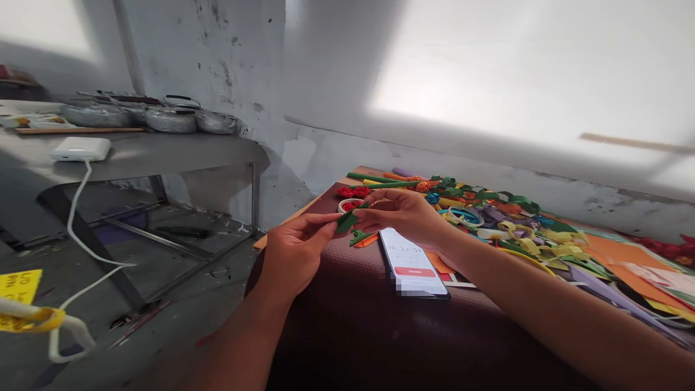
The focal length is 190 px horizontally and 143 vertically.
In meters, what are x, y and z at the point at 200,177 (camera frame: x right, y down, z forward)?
(-0.904, -0.150, 1.203)

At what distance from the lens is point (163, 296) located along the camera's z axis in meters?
0.90

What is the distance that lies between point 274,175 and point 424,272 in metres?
0.92

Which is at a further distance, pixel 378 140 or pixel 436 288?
pixel 378 140

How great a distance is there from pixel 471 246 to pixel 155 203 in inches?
79.08

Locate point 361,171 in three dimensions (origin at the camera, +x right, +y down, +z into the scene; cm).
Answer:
(5.6, -12.3, 71.8)

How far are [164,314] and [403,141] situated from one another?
134.9 cm

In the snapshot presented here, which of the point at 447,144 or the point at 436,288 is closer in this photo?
the point at 436,288

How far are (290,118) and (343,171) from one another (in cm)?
36.0

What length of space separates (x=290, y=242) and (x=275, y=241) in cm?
1.7

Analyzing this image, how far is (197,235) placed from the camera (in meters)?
1.23

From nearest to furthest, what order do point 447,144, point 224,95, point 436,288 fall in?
point 436,288 → point 447,144 → point 224,95

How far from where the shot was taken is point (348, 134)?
753mm

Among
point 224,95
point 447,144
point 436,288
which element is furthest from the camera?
point 224,95

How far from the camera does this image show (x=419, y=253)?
1.051ft

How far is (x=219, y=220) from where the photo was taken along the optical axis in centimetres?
138.1

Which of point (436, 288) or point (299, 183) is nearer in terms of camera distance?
point (436, 288)

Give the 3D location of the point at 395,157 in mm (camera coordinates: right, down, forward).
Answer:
(192, -202, 747)

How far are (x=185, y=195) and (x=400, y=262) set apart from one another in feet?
5.33

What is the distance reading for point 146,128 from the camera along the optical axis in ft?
2.27

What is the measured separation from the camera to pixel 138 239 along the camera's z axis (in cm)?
114.5

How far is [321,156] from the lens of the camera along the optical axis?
84.6 cm

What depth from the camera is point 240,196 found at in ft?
3.92
